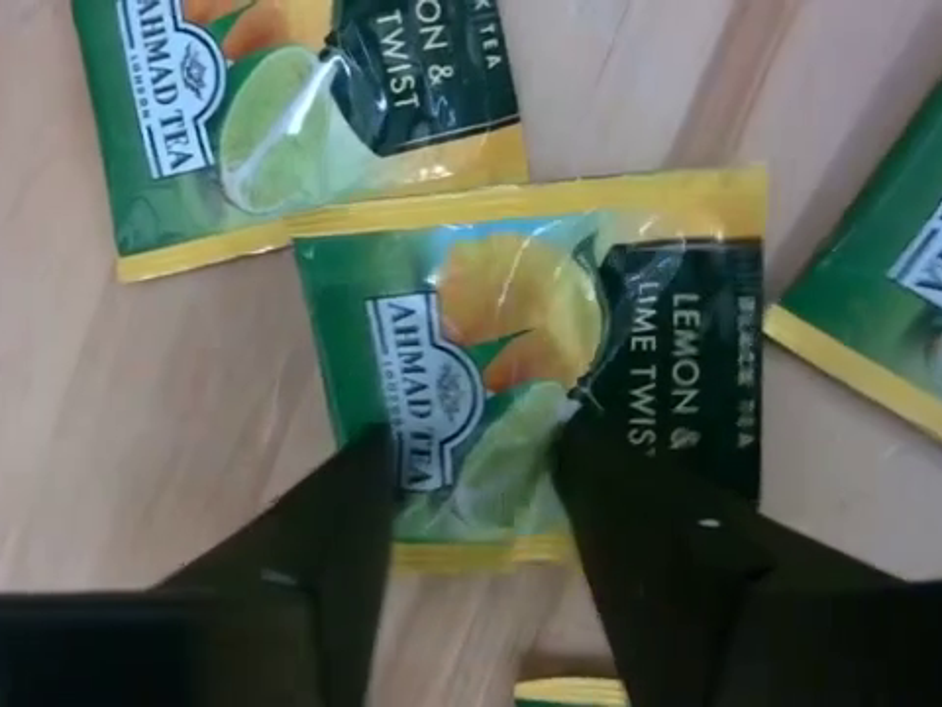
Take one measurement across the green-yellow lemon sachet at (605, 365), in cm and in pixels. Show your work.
Physical size ≈ 6.6 cm
Edge pixels: (328, 396), (759, 349)
Size in pixels = sqrt((759 - 328)^2 + (396 - 349)^2) = 434 px
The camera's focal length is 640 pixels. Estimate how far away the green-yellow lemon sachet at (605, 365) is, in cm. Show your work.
Distance from the camera = focal length * physical size / size in pixels = 640 * 6.6 / 434 = 9.7 cm
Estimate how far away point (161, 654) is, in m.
0.036
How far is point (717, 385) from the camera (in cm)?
9.5
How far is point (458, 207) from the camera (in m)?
0.096
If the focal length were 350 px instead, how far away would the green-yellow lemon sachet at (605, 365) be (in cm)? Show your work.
Distance from the camera = focal length * physical size / size in pixels = 350 * 6.6 / 434 = 5.3 cm
